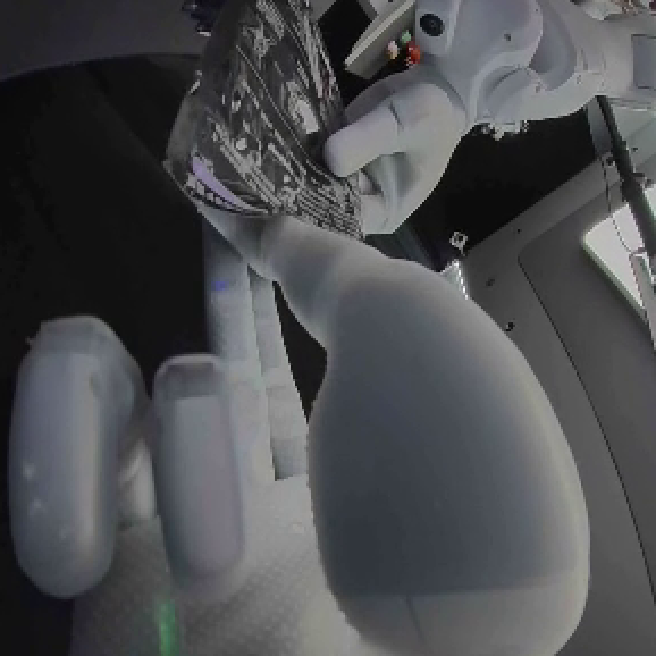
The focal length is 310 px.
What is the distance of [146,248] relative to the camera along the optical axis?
0.546 meters

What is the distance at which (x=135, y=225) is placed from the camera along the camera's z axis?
0.540 metres

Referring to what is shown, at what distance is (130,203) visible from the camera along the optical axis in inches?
21.49

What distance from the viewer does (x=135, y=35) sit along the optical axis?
0.667 ft

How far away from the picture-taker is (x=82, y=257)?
431 millimetres

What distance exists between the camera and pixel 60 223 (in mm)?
407

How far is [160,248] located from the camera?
574 millimetres

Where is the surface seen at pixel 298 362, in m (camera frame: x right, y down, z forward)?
(-0.078, 0.072, 0.811)

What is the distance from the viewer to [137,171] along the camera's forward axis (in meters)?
0.584

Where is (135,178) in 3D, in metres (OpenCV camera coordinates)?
(-0.430, -0.270, 0.574)

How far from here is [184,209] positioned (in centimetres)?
66.6
